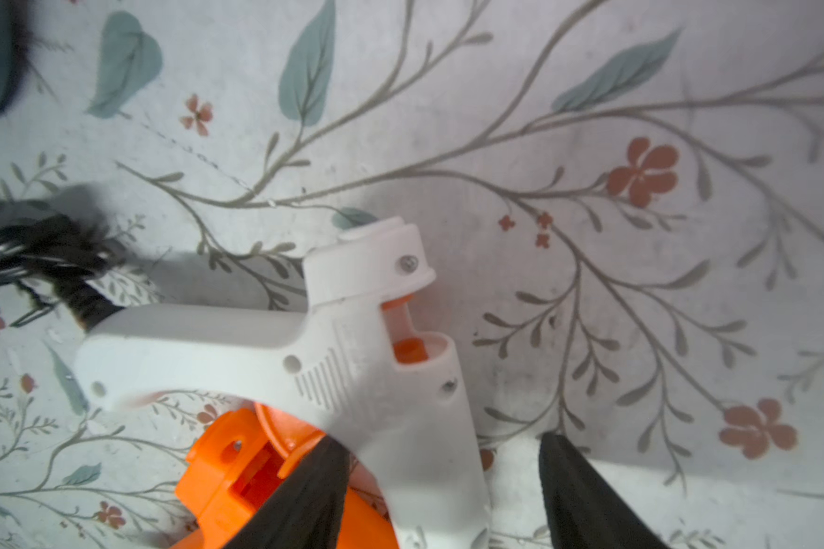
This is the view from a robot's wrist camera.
> What would it take, sideways and vertically, for the arm to point at the white glue gun at (317, 366) (cm)? Roughly is fine.
left: 3 cm, then up: 3 cm
> distance from camera to the white glue gun at (317, 366) (cm)? Roughly is fine.
8 cm
